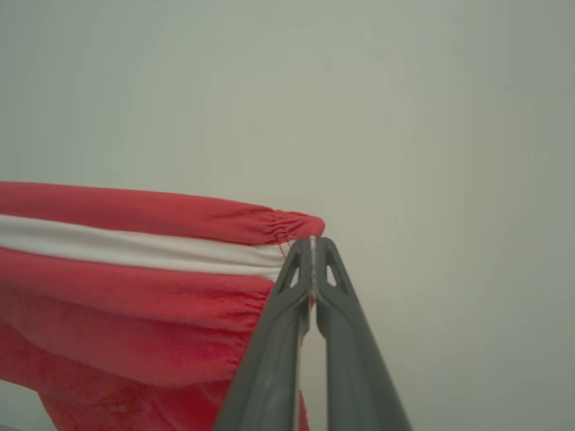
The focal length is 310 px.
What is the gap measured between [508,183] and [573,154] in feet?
0.280

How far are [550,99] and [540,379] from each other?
357mm

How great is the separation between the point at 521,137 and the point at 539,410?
0.347m

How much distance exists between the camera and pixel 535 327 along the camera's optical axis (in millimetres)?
317

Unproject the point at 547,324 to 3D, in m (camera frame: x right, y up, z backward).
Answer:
(0.306, -0.128, -0.311)

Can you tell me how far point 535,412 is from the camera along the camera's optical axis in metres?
0.307

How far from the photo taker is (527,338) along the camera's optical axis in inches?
12.62

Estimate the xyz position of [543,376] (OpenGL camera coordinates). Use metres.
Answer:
(0.303, -0.190, -0.307)

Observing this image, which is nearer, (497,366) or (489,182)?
(497,366)

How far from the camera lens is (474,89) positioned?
1.326 ft

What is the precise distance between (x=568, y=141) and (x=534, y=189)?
0.073 metres

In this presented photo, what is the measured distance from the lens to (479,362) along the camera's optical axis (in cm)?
35.2

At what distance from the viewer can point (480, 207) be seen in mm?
396

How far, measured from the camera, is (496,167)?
0.389 m

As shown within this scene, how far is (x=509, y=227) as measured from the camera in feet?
1.244

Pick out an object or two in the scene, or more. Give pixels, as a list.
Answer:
- plain pale wall (485, 148)
- garment (102, 290)
